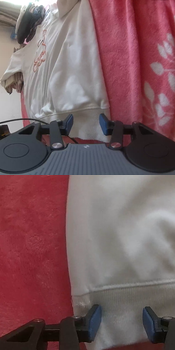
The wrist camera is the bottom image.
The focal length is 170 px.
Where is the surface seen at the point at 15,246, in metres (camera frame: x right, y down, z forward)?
(-0.068, -0.015, 0.151)

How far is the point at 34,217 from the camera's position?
0.523 feet

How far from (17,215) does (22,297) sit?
7.8cm

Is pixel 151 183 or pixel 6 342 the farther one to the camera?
pixel 151 183

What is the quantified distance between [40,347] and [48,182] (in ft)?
0.51

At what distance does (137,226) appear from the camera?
17.1 centimetres

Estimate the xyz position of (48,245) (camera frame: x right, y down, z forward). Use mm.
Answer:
(-37, -16, 158)

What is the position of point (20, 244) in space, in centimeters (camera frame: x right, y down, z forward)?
(-6.3, -1.7, 15.3)

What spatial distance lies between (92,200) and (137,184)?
6.1 centimetres

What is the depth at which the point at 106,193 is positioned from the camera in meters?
0.17

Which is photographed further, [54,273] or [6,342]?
[54,273]

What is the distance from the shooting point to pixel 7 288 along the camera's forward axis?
14.3 centimetres

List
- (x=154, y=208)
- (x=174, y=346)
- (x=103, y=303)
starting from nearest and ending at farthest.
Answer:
(x=174, y=346) < (x=103, y=303) < (x=154, y=208)

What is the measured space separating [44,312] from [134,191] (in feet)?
0.51

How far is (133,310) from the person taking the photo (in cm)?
14.9

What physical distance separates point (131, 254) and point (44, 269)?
0.273 feet

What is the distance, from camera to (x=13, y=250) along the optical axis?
0.493ft

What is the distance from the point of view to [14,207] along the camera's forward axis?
0.16m

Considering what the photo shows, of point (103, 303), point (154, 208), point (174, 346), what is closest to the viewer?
point (174, 346)

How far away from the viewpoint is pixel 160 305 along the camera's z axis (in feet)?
0.51

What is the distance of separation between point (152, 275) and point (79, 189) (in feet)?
0.38

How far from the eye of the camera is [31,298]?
0.15 meters
